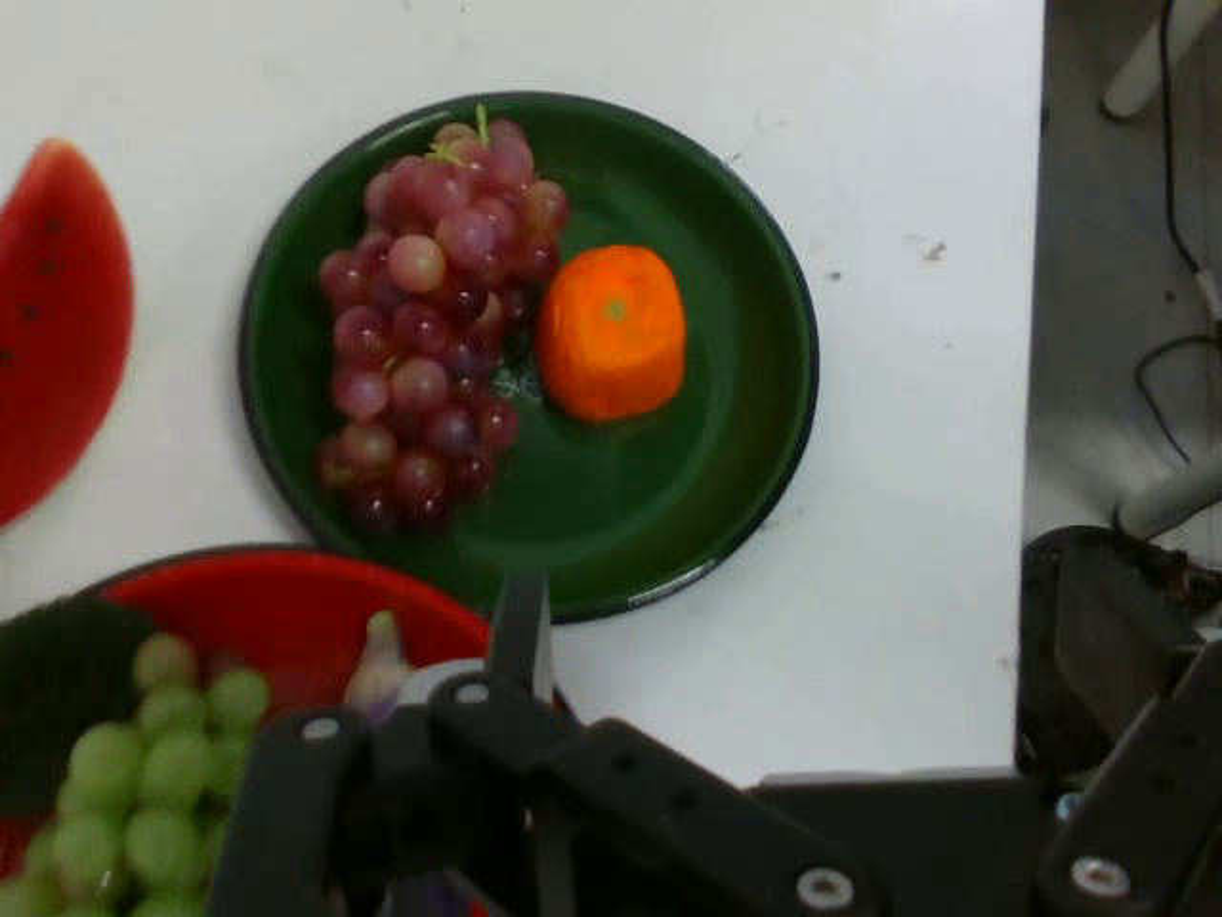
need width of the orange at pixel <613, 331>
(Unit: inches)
2.2 inches
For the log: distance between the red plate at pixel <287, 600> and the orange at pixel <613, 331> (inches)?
6.0 inches
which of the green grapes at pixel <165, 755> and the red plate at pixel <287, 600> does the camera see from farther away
the red plate
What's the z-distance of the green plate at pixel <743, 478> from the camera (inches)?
17.6 inches
